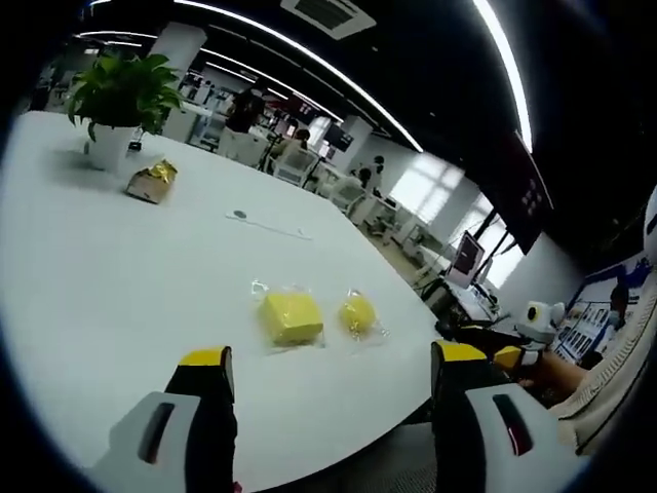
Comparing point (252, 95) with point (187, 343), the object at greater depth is point (252, 95).
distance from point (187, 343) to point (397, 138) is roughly 688 centimeters
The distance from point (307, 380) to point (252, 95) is 295 centimeters.
